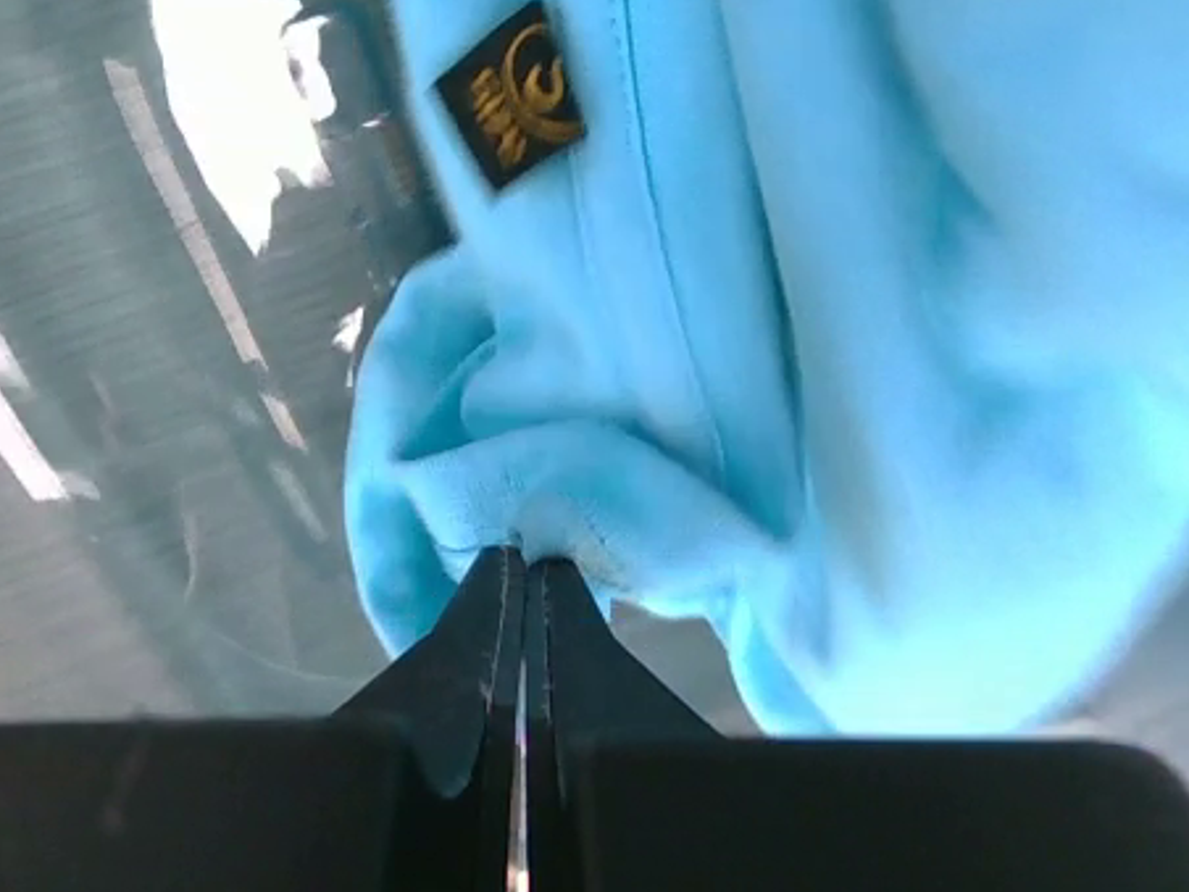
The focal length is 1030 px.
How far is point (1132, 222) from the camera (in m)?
0.120
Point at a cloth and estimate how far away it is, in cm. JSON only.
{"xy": [895, 338], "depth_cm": 13.5}
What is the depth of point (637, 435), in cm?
15.1
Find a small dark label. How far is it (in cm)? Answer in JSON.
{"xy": [509, 96], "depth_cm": 13.6}
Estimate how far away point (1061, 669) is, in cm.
15.2
